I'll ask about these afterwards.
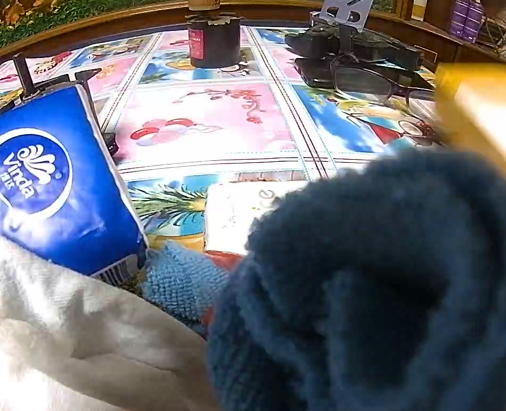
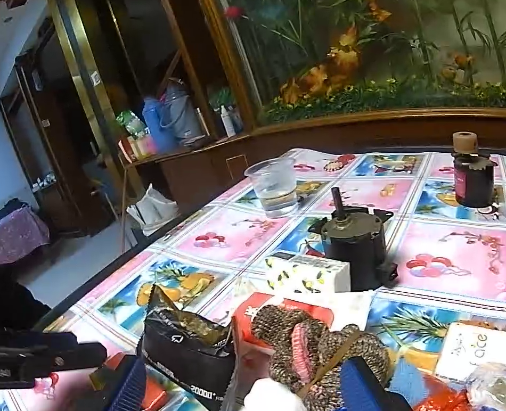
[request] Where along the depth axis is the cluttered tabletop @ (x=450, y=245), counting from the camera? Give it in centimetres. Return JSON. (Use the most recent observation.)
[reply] {"value_cm": 30.1}
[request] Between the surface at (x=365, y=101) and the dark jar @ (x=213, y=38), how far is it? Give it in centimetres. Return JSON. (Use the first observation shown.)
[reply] {"value_cm": 17.1}
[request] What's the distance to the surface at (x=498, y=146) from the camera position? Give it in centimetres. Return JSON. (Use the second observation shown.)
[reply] {"value_cm": 98.3}
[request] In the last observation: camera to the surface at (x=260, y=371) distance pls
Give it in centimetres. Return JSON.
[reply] {"value_cm": 21.6}
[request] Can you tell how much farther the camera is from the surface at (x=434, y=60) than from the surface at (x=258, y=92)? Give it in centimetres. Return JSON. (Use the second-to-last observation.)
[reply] {"value_cm": 85.9}
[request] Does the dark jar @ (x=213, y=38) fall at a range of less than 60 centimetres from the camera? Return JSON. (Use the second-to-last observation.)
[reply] {"value": true}
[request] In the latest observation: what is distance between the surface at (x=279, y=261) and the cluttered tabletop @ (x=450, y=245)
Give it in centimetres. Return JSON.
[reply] {"value_cm": 19.2}
